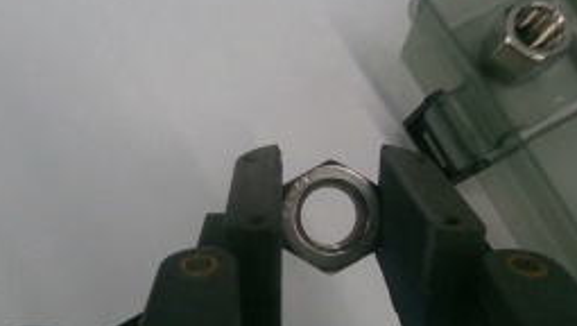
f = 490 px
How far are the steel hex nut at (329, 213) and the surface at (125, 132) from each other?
3.0 inches
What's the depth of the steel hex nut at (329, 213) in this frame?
6.4 inches
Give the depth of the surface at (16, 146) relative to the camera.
6.8 inches
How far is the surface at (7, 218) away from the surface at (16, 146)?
1.0 inches
